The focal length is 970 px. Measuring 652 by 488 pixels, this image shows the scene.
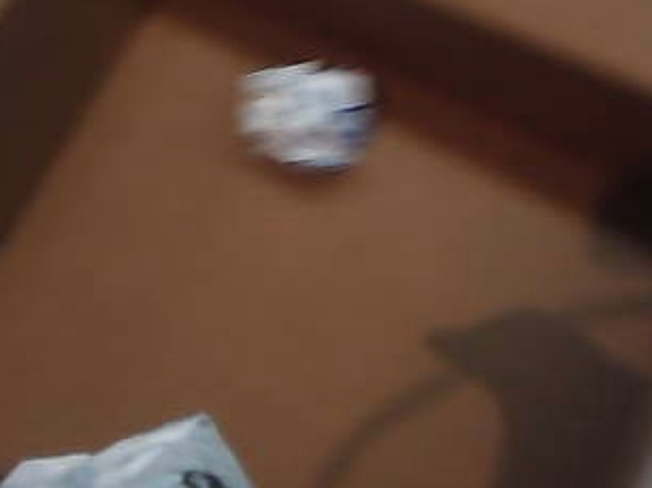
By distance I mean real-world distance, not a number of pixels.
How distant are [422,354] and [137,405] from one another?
8.8 centimetres

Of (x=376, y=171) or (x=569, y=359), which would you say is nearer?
(x=569, y=359)

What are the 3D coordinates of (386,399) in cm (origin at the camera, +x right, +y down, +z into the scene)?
(1.7, 4.3, 27.7)

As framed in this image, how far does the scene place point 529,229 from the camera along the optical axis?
276 millimetres

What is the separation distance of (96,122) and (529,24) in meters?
0.157

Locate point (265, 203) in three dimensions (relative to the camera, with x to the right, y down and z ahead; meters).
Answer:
(-0.019, -0.013, 0.299)

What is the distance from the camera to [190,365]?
29.4 cm

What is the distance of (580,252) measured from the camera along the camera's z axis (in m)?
0.271

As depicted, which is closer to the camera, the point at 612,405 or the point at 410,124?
the point at 612,405

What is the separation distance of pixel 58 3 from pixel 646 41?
18.4 cm

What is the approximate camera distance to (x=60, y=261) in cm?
31.4

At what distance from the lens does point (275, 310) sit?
0.291 metres

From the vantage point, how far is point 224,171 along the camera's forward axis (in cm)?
30.5

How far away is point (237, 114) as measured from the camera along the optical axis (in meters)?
0.307

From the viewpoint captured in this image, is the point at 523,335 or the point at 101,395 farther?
the point at 101,395

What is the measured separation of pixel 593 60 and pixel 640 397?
0.093 meters

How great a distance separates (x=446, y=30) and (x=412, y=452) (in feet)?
0.377

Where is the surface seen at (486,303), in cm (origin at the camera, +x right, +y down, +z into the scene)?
(4.5, 1.7, 27.5)

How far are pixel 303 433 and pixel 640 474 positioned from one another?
0.296ft

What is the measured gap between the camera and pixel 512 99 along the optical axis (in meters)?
0.270

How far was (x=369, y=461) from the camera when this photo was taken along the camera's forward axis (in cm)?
27.5
